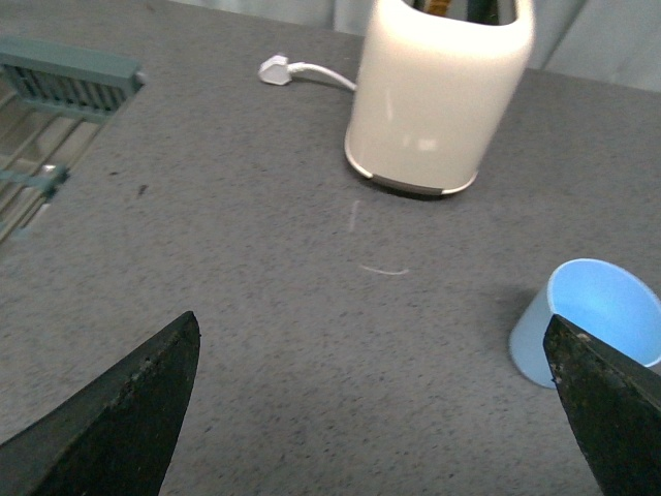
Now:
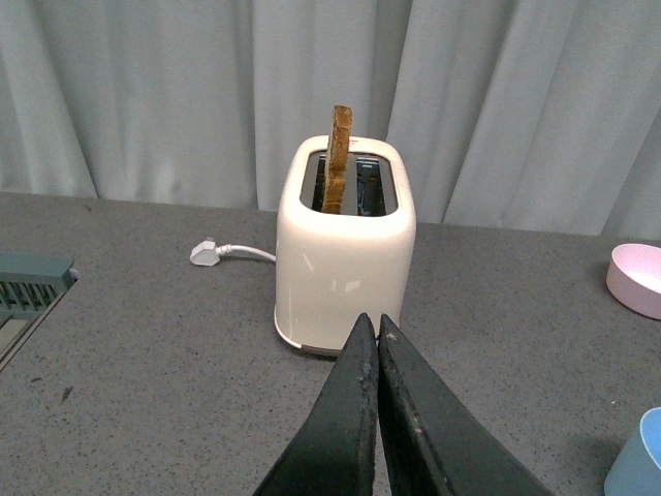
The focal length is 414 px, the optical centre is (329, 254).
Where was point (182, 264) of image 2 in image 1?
[250, 79]
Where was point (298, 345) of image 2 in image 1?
[369, 174]
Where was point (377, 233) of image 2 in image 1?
[487, 46]
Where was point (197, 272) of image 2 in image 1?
[266, 90]
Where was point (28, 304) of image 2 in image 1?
[98, 107]
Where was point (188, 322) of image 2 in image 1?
[256, 139]
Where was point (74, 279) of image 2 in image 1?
[141, 84]
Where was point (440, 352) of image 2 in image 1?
[515, 205]
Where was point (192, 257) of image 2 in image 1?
[261, 72]
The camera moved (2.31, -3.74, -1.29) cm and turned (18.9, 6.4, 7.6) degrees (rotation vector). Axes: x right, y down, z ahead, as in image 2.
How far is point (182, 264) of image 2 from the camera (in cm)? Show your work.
Same point in image 1: (250, 79)
Lens distortion: small
With the camera's turn undone = (250, 79) rotated by (-18.9, -6.4, -7.6) degrees = (196, 236)
Disparity in y = 236 - 264 = -28 px
Pixels from centre = 236 - 254 = -18 px
Depth = (focal length * move down - pixels from centre * move ahead) / disparity = (414 * (-3.74) - (-18) * (-1.29)) / (-28) = (-1548.36 - 23.22) / (-28) = -1571.58 / (-28) = 56.1 cm
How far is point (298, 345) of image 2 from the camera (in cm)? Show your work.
Same point in image 1: (369, 174)
Lens distortion: small
With the camera's turn undone = (369, 174) rotated by (-18.9, -6.4, -7.6) degrees = (320, 310)
Disparity in y = 310 - 345 = -35 px
Pixels from centre = 310 - 254 = 56 px
Depth = (focal length * move down - pixels from centre * move ahead) / disparity = (414 * (-3.74) - 56 * (-1.29)) / (-35) = (-1548.36 - (-72.24)) / (-35) = -1476.12 / (-35) = 42.2 cm
